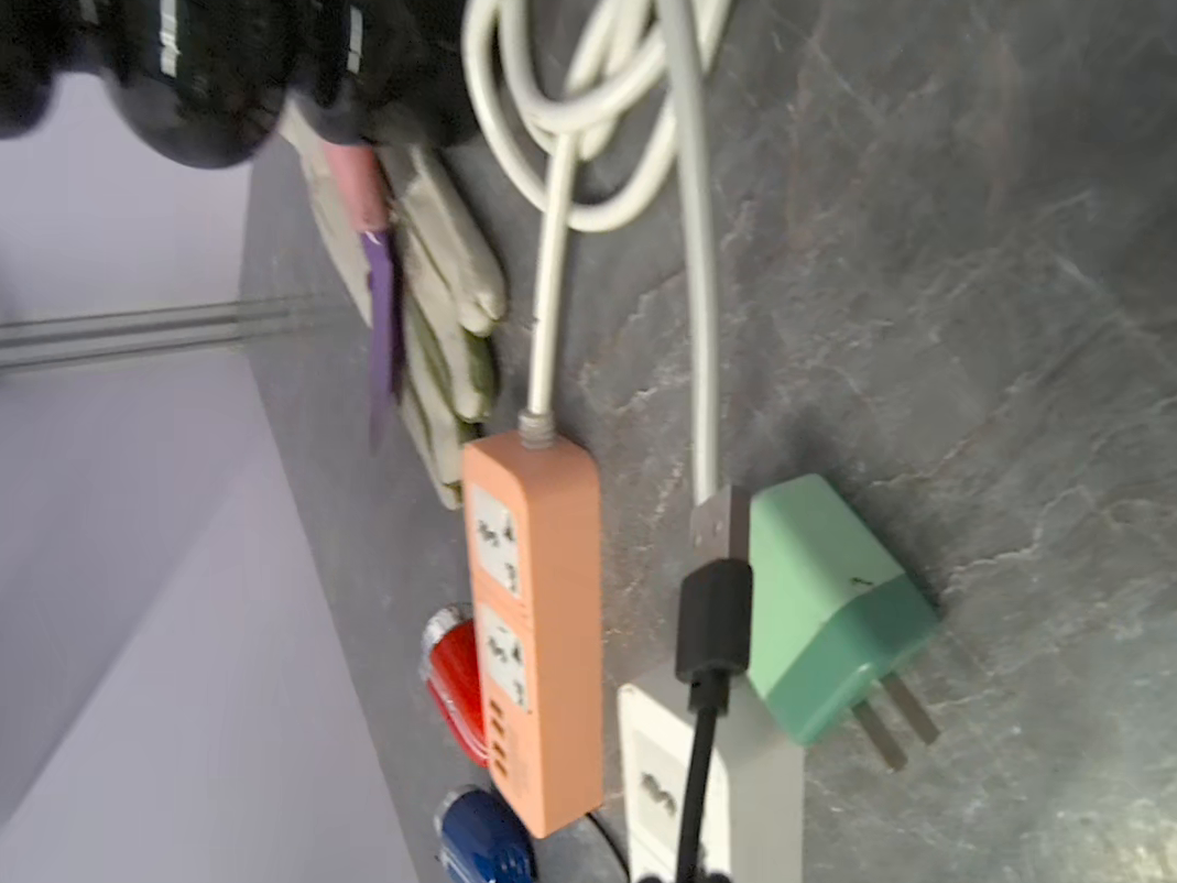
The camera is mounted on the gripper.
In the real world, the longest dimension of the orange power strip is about 155 millimetres.
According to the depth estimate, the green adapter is 158 millimetres from the camera.
